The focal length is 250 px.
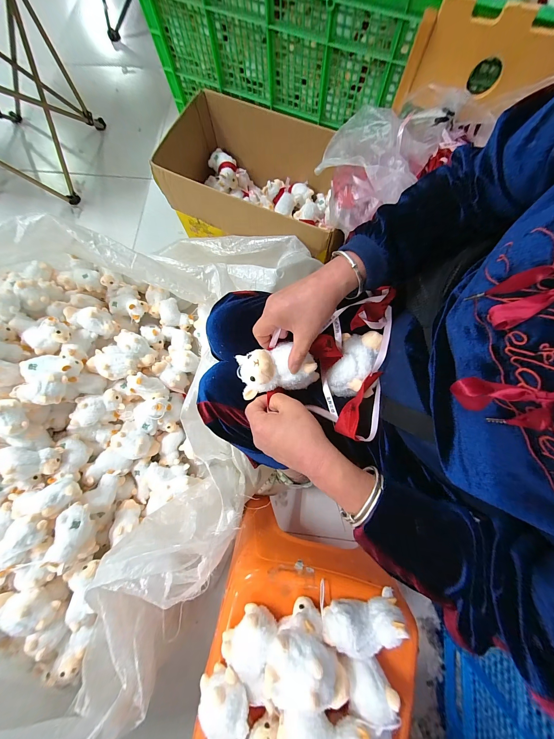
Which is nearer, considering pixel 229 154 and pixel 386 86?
pixel 386 86

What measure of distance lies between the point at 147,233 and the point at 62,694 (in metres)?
1.231

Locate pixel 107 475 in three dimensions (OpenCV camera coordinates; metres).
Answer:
(-0.451, 0.282, 0.676)

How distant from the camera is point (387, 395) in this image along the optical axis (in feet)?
1.181

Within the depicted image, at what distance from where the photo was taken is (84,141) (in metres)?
1.012

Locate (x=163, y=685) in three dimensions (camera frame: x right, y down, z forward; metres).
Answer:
(-0.276, 0.769, 0.618)

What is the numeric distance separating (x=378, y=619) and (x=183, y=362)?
69.9 centimetres

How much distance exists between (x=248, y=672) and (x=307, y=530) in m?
0.396

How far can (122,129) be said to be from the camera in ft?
3.416

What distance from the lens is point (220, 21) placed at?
1.876ft

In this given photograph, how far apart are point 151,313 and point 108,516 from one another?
593 millimetres

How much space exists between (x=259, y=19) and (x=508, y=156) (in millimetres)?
670

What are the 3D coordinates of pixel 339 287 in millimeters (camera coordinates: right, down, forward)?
(76, -99, 307)

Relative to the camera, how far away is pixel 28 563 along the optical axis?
539mm

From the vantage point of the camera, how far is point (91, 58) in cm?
145.2

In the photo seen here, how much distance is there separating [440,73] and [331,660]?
0.968 meters

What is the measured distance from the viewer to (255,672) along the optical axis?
0.371 meters

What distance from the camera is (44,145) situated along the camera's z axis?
1109 millimetres

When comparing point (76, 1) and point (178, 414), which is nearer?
point (178, 414)

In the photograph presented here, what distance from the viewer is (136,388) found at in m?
0.689

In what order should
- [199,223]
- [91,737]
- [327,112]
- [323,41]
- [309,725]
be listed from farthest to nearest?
[199,223] → [327,112] → [323,41] → [91,737] → [309,725]

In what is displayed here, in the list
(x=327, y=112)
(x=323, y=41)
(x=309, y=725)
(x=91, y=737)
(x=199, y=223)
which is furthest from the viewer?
(x=199, y=223)

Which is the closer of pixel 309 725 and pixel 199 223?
pixel 309 725
